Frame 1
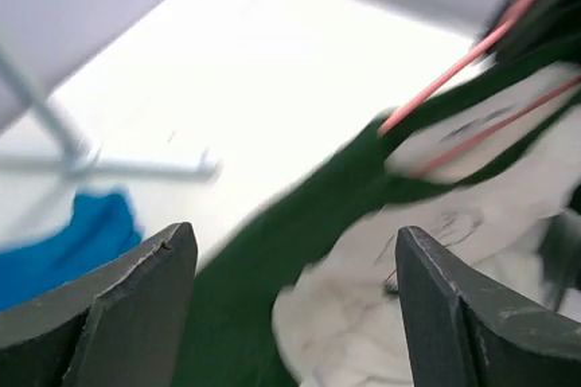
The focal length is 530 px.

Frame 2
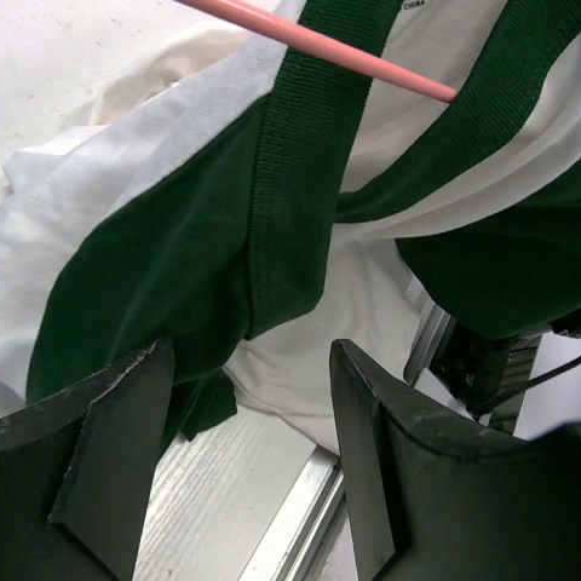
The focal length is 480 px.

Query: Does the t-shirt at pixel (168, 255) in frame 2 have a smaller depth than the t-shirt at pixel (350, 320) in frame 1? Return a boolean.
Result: true
